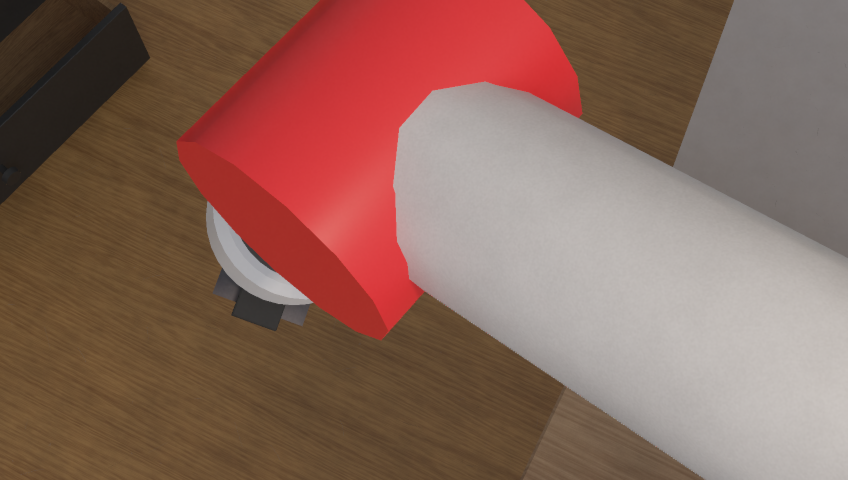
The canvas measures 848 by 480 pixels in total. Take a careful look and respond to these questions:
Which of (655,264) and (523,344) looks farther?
(523,344)

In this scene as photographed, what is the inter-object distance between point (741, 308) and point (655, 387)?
27 millimetres

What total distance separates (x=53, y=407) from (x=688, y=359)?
1.480 metres

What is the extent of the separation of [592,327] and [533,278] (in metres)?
0.020

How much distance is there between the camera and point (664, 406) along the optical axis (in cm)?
27.8

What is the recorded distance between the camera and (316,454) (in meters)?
1.589

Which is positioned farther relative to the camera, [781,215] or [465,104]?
[781,215]

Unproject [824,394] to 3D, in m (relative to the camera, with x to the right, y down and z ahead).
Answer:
(0.085, 0.033, 0.255)

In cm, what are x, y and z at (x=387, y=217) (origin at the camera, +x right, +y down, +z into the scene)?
(-1.0, -0.6, 32.0)

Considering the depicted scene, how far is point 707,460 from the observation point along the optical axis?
277 mm

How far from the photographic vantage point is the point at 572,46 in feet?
5.949

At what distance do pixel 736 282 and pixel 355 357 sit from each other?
1385mm

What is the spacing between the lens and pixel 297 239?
33.1 cm

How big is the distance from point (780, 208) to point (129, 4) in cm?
110.7

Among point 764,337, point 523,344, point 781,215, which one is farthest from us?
point 781,215

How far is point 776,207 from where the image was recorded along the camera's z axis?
119.8cm

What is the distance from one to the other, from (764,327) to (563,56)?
11.2cm

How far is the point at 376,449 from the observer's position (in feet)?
5.215

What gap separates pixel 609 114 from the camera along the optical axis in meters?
1.767

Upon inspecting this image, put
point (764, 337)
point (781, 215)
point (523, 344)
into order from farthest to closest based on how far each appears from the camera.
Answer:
1. point (781, 215)
2. point (523, 344)
3. point (764, 337)

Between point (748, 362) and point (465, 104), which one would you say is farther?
point (465, 104)

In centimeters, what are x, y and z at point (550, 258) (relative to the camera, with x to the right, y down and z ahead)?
(3.1, 0.5, 29.3)

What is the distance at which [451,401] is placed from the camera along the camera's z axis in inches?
63.42
